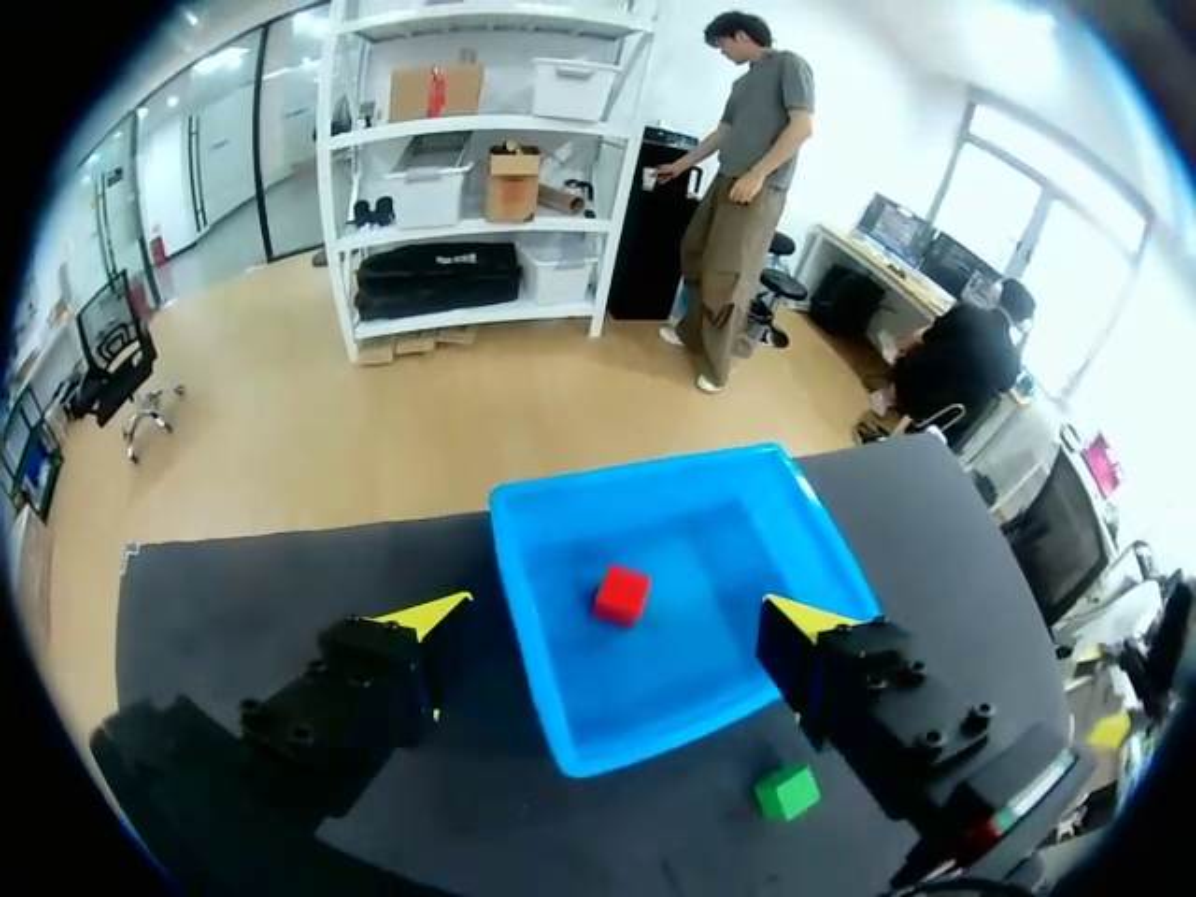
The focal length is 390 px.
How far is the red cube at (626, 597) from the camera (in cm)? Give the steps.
Real span ~ 3.3 cm
Edge pixels: (596, 588), (646, 604)
Apparent span = sqrt((646 - 596)**2 + (604 - 588)**2) = 52 px
Depth = focal length * real span / apparent span = 390 * 3.3 / 52 = 24.8 cm
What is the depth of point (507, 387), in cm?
143.0
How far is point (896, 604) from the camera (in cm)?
29.7
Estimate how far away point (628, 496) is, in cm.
26.6
